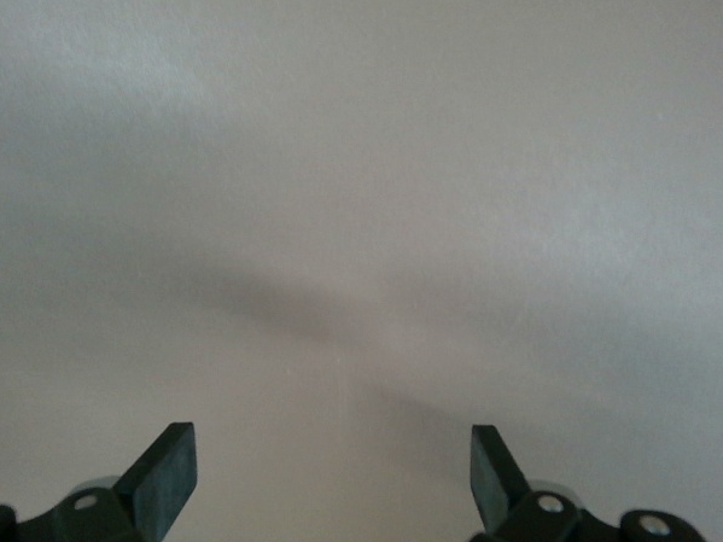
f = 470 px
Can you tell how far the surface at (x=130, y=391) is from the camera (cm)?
about 27cm
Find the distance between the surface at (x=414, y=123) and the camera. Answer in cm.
about 24cm
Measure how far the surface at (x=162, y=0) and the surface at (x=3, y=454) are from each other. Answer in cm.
about 27cm
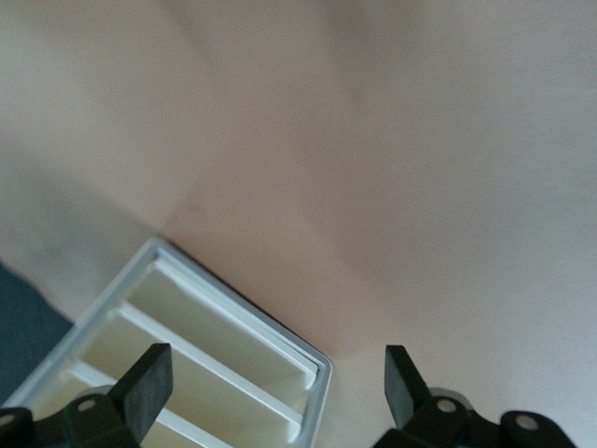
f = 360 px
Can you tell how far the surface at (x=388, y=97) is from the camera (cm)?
about 24cm
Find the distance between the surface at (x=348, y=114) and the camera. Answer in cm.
about 25cm
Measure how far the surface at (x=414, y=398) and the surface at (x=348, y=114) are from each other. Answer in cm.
about 19cm
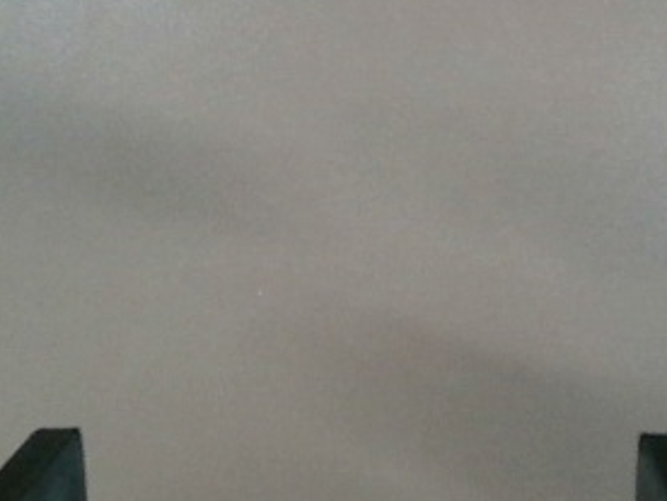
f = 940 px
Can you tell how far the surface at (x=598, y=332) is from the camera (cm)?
about 30cm
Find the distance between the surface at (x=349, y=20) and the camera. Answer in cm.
about 29cm
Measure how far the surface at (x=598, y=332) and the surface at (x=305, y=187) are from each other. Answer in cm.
about 11cm
